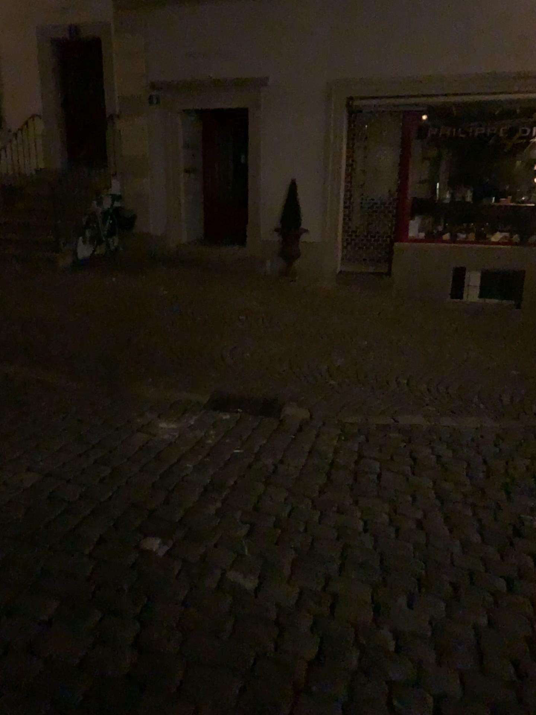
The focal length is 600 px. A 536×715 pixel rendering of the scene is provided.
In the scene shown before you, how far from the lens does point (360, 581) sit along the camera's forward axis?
7.56 ft

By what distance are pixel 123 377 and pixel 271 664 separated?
9.94 feet

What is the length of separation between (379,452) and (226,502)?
1.19 meters

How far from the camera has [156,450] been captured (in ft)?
11.0

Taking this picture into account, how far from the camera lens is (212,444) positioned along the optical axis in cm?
354

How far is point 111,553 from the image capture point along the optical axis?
2.32 m

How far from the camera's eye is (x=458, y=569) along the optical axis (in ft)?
8.01

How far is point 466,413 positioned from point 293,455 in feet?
5.53

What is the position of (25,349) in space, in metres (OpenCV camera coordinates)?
(-2.03, 0.00, 5.00)

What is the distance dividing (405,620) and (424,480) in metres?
1.27

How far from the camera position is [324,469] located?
11.0 feet

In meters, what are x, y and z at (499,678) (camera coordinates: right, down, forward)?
(0.73, 1.03, 1.86)

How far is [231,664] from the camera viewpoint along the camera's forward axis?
1.82 m

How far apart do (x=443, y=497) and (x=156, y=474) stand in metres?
1.49

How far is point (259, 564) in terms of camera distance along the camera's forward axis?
236 cm

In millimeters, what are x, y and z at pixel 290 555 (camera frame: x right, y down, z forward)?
(96, 844, 2436)

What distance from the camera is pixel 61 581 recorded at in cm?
213

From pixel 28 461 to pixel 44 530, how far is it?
0.71 meters
